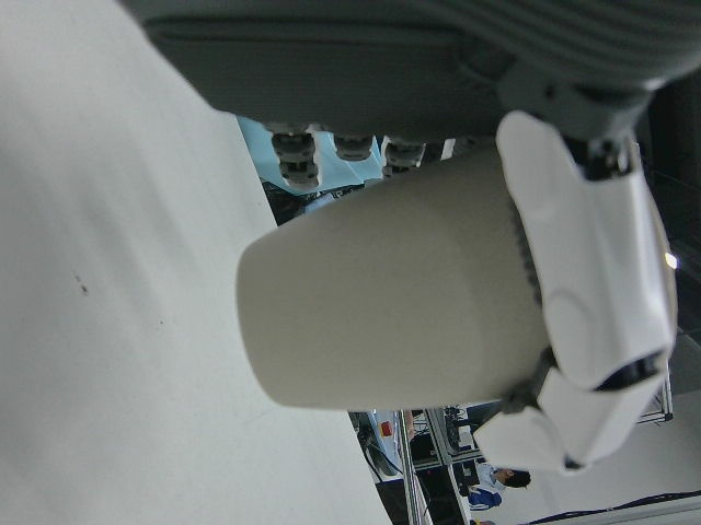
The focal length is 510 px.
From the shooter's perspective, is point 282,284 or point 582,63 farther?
point 282,284

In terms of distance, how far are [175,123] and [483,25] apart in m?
0.355

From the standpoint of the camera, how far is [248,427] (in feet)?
1.187

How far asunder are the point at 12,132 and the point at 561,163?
233 mm

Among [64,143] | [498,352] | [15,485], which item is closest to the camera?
[498,352]

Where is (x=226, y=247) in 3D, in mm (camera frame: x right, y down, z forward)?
(-101, -10, 406)

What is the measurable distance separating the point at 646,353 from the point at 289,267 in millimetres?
79

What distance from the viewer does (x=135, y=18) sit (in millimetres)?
74

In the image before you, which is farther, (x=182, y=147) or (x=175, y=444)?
(x=182, y=147)

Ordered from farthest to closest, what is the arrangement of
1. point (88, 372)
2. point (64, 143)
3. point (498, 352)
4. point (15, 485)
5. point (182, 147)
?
point (182, 147), point (64, 143), point (88, 372), point (15, 485), point (498, 352)

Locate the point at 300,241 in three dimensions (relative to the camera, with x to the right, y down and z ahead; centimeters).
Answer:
(-1.3, -0.5, 12.9)

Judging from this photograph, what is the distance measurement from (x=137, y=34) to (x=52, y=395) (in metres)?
0.264

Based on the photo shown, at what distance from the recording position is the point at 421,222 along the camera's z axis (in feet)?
0.370

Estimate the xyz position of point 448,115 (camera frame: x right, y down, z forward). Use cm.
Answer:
(1.7, -2.5, 8.9)

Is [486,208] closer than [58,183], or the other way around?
[486,208]

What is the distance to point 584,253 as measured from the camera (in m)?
0.075

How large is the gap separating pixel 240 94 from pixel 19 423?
0.167m

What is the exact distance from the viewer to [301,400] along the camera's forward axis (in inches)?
5.25

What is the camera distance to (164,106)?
1.206 ft

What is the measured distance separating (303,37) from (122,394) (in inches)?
8.73

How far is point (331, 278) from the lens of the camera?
11.9 cm

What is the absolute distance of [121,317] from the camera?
0.257 m

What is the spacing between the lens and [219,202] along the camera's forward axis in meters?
0.417
